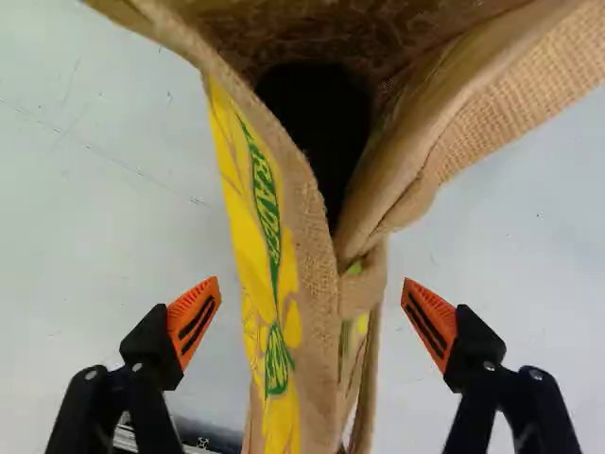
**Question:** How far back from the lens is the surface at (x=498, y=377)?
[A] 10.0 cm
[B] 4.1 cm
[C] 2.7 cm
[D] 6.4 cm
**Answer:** [A] 10.0 cm

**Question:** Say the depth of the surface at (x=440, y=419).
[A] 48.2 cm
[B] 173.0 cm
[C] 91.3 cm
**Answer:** [A] 48.2 cm

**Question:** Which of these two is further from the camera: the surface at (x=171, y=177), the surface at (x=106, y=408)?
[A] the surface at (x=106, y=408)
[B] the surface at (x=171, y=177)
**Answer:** [B] the surface at (x=171, y=177)

